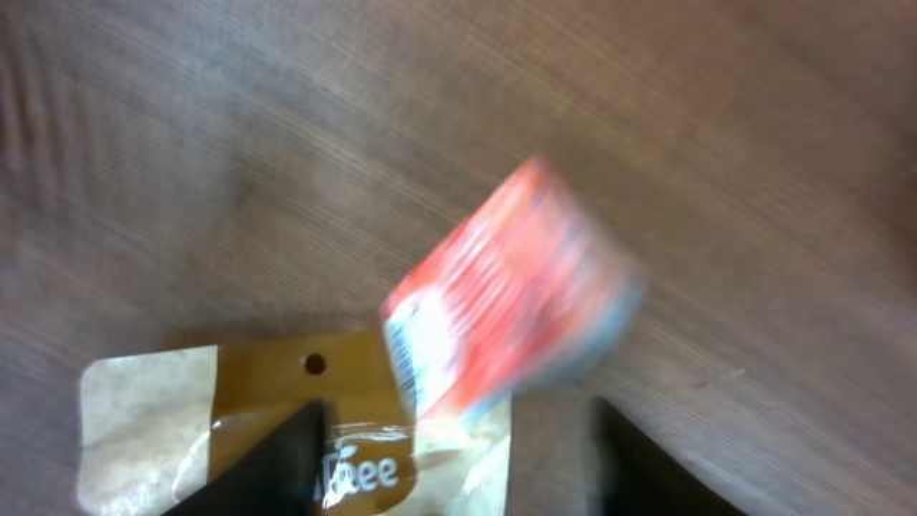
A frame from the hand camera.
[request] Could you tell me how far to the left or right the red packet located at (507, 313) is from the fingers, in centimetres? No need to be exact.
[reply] Right by 2 centimetres
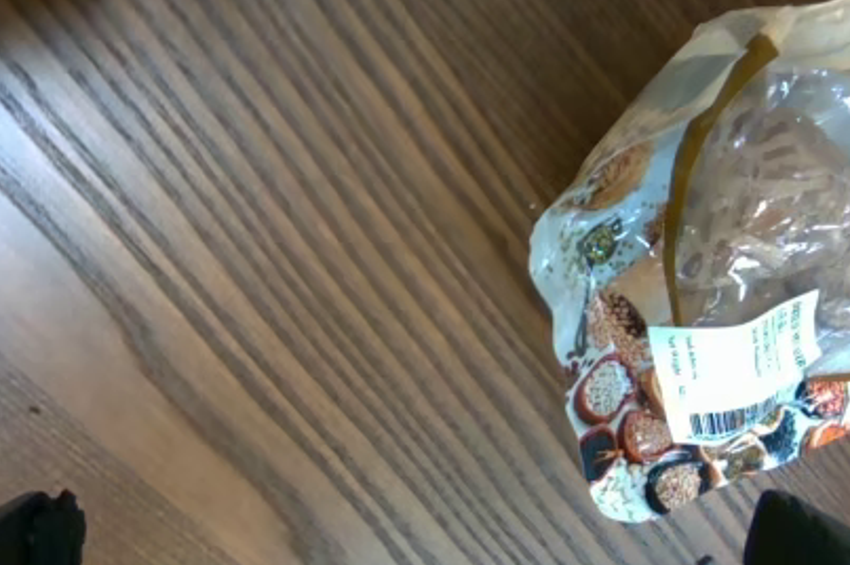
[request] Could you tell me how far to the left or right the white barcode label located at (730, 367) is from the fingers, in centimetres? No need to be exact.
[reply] Right by 8 centimetres
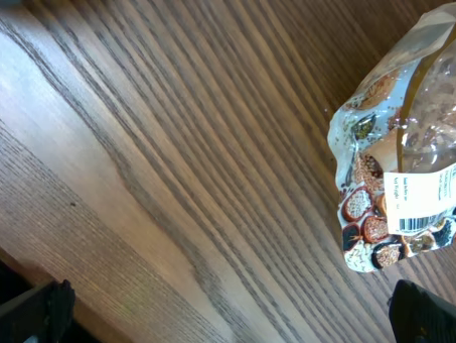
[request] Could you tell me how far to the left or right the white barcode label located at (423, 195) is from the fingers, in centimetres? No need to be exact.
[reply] Right by 9 centimetres
